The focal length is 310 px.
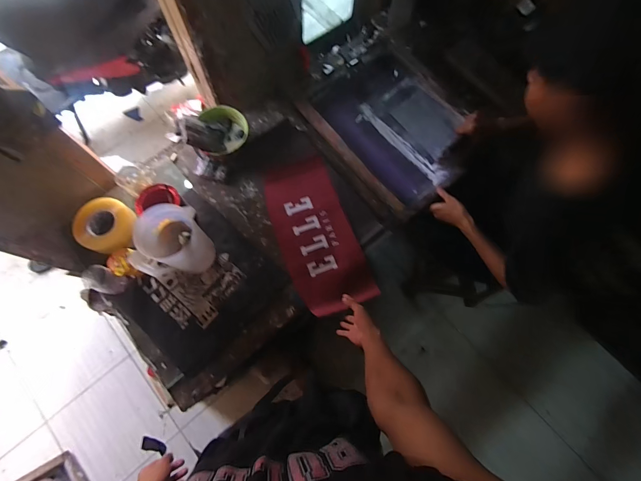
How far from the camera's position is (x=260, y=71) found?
103.3cm

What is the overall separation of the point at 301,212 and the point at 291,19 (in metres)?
0.60

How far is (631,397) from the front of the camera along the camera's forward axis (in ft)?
3.70

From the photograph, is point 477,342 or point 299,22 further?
point 477,342

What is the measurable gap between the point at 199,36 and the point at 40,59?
1059 millimetres

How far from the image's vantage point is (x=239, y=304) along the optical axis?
0.86 m

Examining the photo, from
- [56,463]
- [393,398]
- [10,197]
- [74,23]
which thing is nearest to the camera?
[393,398]

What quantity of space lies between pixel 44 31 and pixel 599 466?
2.70 metres

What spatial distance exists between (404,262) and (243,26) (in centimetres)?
107.9

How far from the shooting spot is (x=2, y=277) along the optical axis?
1.46m

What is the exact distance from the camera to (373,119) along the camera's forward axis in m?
1.05

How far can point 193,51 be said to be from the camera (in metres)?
0.88

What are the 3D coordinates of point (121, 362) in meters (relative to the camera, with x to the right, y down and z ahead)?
(-0.851, 0.523, 1.340)

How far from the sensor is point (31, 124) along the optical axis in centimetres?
66.8

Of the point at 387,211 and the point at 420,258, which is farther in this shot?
the point at 420,258

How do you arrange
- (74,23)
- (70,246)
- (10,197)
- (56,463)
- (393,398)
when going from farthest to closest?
(74,23), (56,463), (70,246), (10,197), (393,398)

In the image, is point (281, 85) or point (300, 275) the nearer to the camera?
point (300, 275)

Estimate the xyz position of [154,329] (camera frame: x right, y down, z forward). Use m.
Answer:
(-0.443, 0.238, 0.835)

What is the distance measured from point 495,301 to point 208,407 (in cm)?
129.7

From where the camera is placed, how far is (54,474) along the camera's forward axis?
1.17 metres

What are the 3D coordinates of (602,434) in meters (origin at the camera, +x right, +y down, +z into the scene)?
(1.021, 0.700, 1.134)

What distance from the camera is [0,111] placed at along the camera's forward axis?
0.62 metres

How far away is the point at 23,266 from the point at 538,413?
2306mm
